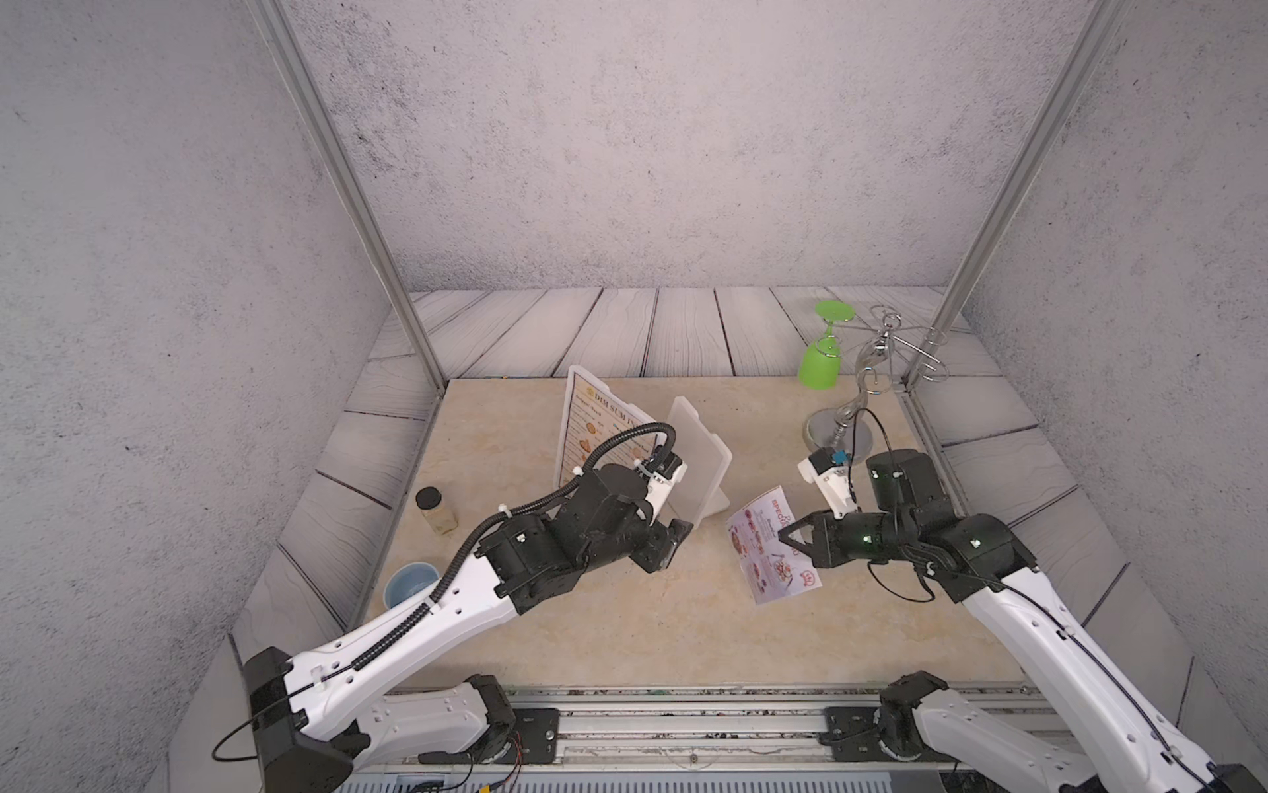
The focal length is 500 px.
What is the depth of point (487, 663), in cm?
82.1
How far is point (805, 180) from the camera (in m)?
0.912
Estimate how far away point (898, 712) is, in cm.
65.5
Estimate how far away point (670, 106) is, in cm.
82.2
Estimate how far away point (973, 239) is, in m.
0.985
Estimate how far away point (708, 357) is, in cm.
122.3
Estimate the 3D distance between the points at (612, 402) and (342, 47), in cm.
67.2
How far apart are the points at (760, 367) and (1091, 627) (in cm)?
77.4
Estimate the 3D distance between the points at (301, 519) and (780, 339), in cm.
101.1
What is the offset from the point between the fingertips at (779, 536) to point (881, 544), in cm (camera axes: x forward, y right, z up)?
-11.9, 9.0, 1.8
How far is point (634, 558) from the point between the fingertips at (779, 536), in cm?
22.1
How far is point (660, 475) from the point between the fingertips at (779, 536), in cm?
23.2
